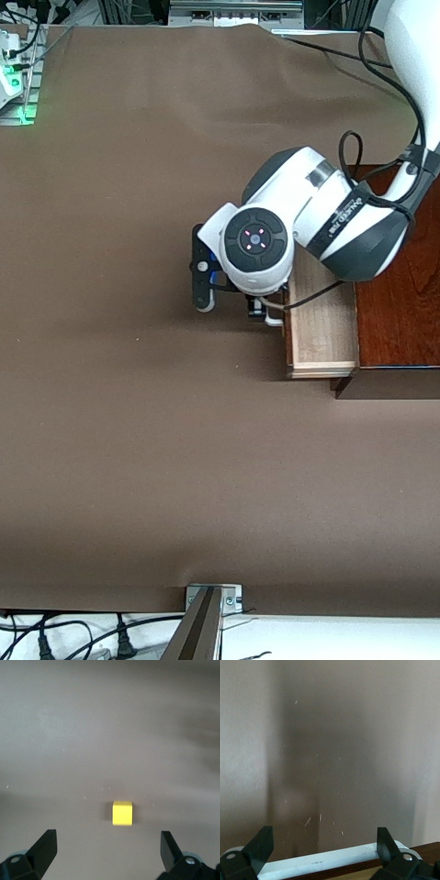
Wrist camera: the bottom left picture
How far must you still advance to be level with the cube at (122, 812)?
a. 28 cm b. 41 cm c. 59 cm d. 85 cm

a

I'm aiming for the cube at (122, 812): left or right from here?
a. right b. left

a

